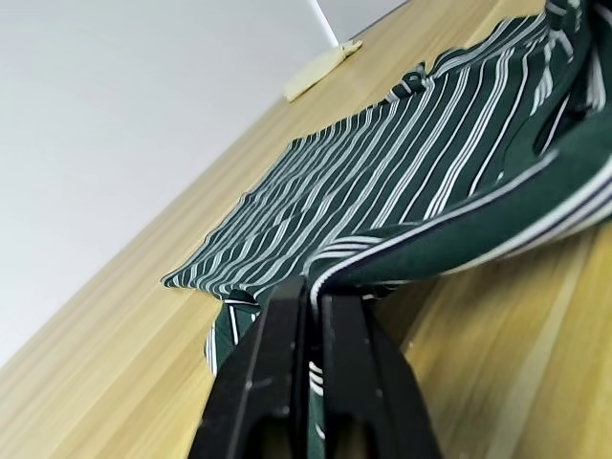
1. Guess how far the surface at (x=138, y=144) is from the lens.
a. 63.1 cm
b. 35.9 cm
a. 63.1 cm
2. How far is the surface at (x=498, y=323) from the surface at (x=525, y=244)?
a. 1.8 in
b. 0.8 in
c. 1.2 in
a. 1.8 in
